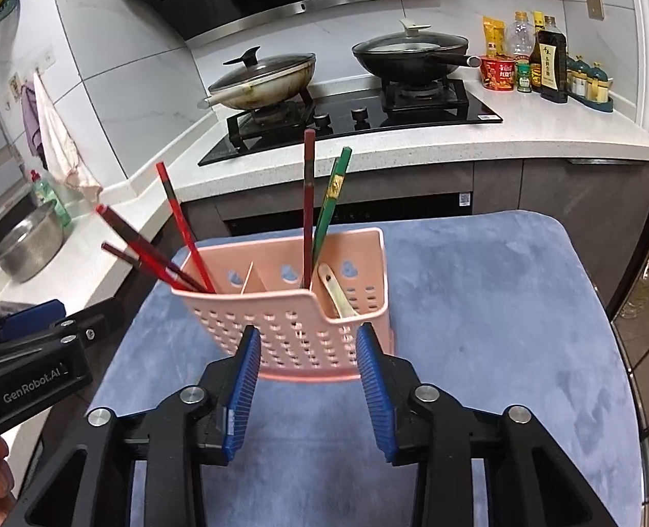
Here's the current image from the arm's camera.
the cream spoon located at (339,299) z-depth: 299mm
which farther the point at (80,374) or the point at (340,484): The point at (340,484)
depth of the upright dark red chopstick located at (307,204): 227mm
